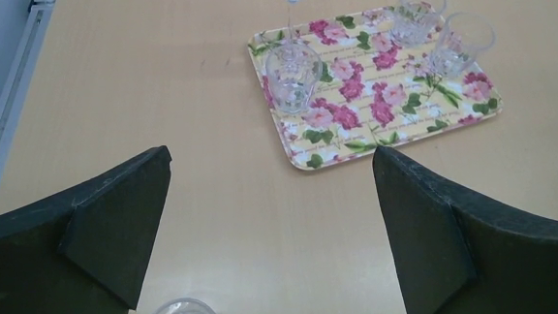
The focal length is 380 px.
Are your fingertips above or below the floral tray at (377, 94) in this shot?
below

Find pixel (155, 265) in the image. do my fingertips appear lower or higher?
higher

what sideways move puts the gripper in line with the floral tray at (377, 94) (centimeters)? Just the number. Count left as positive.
-12.5

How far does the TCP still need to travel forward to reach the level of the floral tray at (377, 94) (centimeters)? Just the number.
24.8

